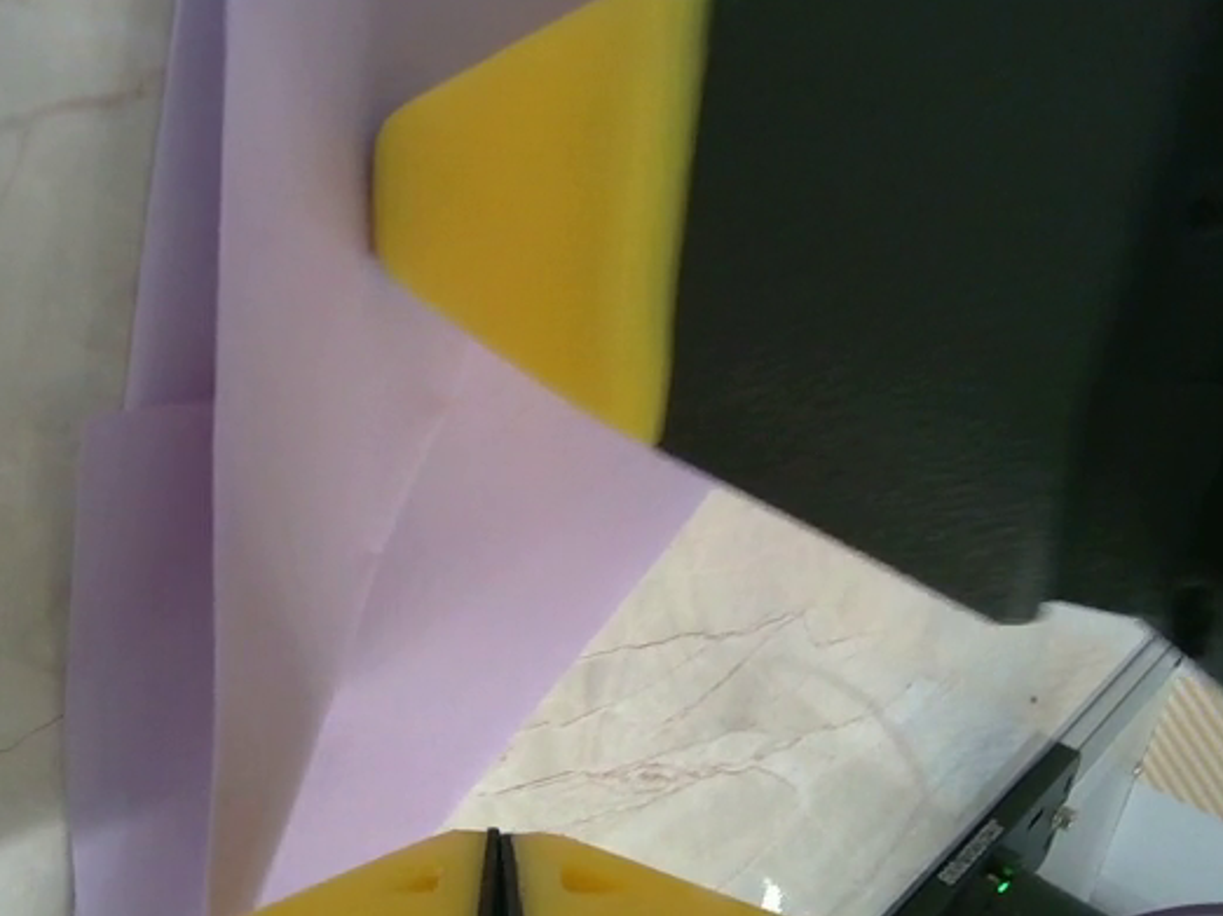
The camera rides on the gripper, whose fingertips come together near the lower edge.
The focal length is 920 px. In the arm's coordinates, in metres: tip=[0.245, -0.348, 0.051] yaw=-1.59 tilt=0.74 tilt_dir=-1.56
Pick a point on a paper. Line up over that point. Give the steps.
Paper: at (429, 532)
Where the gripper would land: (316, 727)
Gap right in the image ≈ 0.019 m
Gap up in the image ≈ 0.021 m
Image right, in the arm's axes = (cos(yaw), sin(yaw)) = (cos(-1.59), sin(-1.59)) = (-0.019, -1.000)
Image up, in the arm's axes = (-sin(yaw), cos(yaw)) = (1.000, -0.019)
Move = gap right × image right + gap up × image up = 0.019 × (-0.019, -1.000) + 0.021 × (1.000, -0.019) = (0.021, -0.019) m
Target = tip + move = (0.245, -0.348) + (0.021, -0.019) = (0.266, -0.367) m
Distance to move = √(0.021² + (-0.019)²) = 0.028 m
Lined up before the move (within 0.02 m)? 0.028 ≥ 0.02, so no
